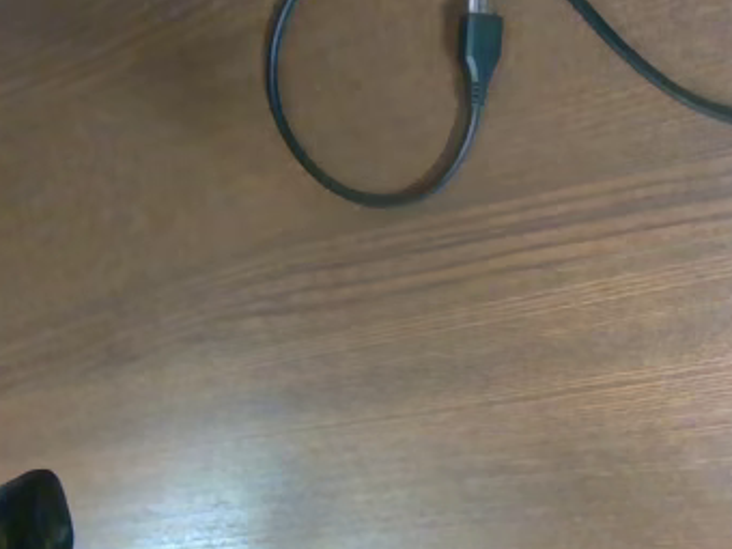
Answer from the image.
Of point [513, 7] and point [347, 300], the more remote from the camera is point [347, 300].
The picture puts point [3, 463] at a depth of 52.6 centimetres.
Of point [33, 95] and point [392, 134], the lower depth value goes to point [392, 134].
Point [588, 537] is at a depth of 36.8 centimetres.
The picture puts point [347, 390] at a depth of 40.7 centimetres.
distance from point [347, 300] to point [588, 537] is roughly 18.3 centimetres
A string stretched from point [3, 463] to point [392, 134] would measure 38.4 centimetres.
